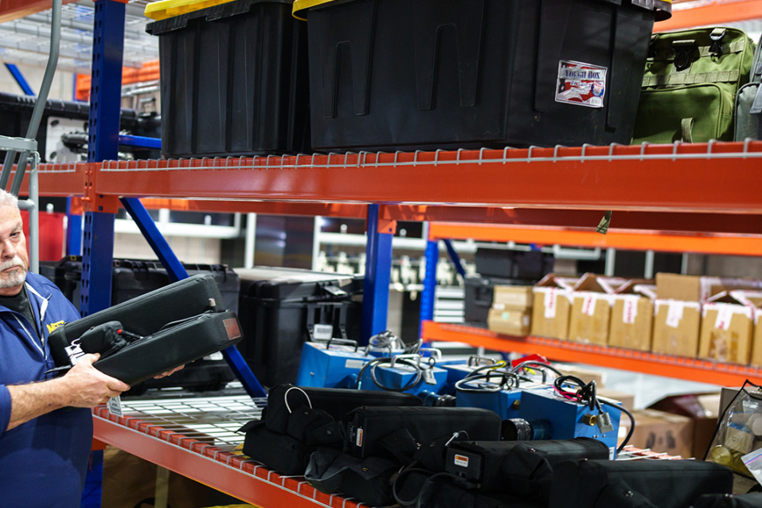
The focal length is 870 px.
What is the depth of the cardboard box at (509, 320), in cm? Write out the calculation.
Edge pixels: (487, 320), (531, 320)
True span ≈ 28.3 cm
Span in pixels = 531 - 487 = 44 px
Distance = focal length × true span / span in pixels = 870 × 28.3 / 44 = 559.6 cm
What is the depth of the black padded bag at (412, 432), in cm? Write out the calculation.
Edge pixels: (345, 434), (500, 434)
True span ≈ 36.3 cm
Span in pixels = 500 - 345 = 155 px
Distance = focal length × true span / span in pixels = 870 × 36.3 / 155 = 203.7 cm
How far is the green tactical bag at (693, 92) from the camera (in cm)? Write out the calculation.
Edge pixels: (642, 79), (747, 79)
True span ≈ 24.5 cm
Span in pixels = 747 - 642 = 105 px
Distance = focal length × true span / span in pixels = 870 × 24.5 / 105 = 203.0 cm
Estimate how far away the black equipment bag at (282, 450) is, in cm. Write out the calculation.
Edge pixels: (238, 430), (307, 465)
True span ≈ 19.3 cm
Span in pixels = √((307 - 238)² + (465 - 430)²) = 77 px
Distance = focal length × true span / span in pixels = 870 × 19.3 / 77 = 218.1 cm
